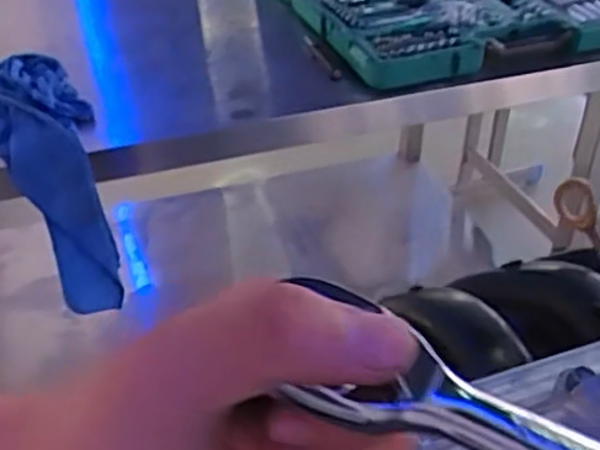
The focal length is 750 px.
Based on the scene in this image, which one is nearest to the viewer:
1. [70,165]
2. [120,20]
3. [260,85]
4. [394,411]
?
[394,411]

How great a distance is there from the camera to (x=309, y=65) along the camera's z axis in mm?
1219

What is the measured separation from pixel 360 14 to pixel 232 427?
1.113 meters

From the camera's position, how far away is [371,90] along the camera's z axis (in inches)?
43.22

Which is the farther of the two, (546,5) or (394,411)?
(546,5)

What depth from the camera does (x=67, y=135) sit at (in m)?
1.021

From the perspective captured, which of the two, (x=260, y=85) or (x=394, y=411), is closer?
(x=394, y=411)

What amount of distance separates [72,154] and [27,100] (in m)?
0.141

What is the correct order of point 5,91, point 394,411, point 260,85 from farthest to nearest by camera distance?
point 260,85 > point 5,91 > point 394,411

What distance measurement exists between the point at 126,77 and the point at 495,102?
711 mm

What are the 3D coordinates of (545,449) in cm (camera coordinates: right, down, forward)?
(5.1, 4.6, 15.9)

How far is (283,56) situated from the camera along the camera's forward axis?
1296 mm

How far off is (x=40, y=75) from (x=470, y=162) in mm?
1256

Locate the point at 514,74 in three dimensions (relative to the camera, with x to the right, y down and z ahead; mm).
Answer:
(329, -231, 1150)

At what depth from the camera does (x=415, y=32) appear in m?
1.163

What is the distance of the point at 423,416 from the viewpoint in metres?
0.166

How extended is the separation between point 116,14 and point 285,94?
0.446 m

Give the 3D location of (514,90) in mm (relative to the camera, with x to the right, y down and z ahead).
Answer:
(335, -210, 1172)

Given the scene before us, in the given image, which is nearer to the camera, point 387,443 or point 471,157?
point 387,443

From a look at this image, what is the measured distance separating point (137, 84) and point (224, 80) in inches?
12.99

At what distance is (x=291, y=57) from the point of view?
1279 millimetres

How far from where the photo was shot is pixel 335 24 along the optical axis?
1197 millimetres

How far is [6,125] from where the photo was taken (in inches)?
39.91
